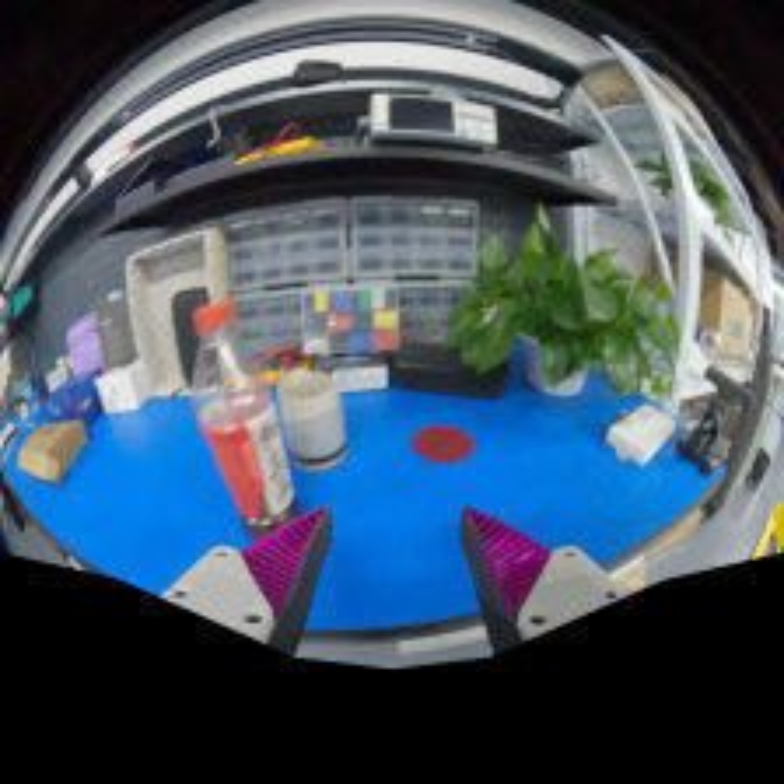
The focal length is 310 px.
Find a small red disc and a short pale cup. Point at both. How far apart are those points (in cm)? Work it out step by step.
Small red disc: at (442, 442), depth ≈ 42.6 cm
Short pale cup: at (316, 421), depth ≈ 35.0 cm
Difference in the image plane ≈ 16.4 cm
Depth difference = 42.6 − 35.0 = 7.6 cm
Total distance = √(difference in the image plane² + depth difference²) = √(16.4² + 7.6²) = 18.1 cm
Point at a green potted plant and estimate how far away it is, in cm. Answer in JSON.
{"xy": [572, 309], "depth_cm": 37.4}
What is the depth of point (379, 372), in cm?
56.8
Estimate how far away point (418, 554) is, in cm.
25.7
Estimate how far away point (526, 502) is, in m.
0.31
